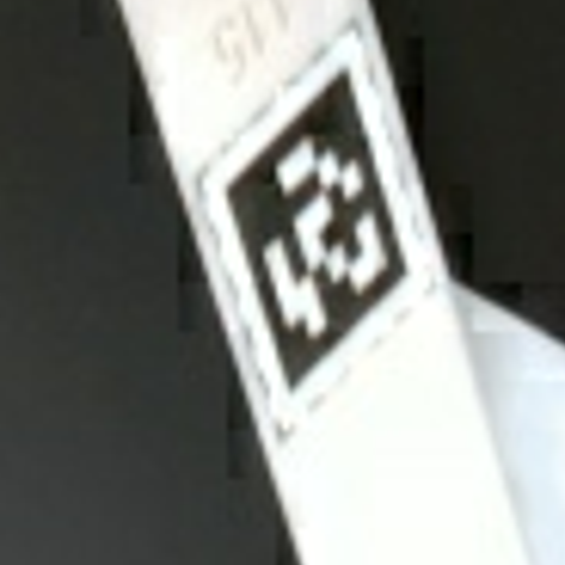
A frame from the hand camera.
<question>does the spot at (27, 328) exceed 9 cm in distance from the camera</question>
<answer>Yes</answer>
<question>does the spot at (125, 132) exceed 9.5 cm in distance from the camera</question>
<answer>Yes</answer>
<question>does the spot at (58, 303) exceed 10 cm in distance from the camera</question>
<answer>Yes</answer>
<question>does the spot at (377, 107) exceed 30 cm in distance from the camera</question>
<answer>No</answer>
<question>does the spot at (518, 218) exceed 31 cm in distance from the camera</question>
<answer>No</answer>
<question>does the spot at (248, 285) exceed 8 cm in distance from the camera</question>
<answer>Yes</answer>
